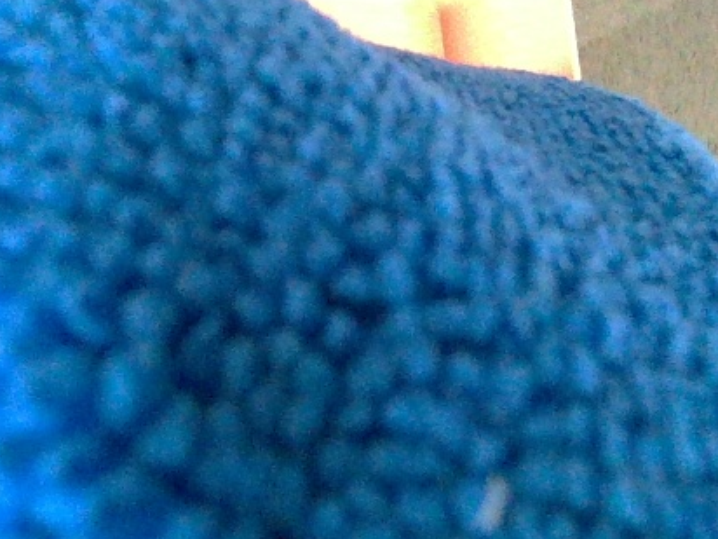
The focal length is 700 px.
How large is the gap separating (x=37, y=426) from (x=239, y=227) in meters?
0.022

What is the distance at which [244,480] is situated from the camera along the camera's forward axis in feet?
0.164

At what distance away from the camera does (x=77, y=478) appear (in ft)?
0.149

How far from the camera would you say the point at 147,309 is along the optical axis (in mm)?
50

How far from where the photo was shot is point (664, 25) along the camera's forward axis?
0.634 metres

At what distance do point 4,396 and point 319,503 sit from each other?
0.024 metres

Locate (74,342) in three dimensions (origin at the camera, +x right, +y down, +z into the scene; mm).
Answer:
(-20, 5, 48)

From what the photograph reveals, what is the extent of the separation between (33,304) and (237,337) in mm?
15

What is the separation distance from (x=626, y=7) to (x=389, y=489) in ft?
2.134

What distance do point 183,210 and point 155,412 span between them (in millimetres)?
16

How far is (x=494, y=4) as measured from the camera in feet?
1.372

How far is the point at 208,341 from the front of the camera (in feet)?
0.171

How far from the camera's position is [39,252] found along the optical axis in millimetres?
49

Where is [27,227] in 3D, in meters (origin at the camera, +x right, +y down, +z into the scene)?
(-0.024, -0.003, 0.049)

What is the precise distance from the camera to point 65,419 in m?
0.046

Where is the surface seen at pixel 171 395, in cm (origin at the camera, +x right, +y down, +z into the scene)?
(-1.3, 0.9, 4.9)

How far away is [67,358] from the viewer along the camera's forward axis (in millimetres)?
47
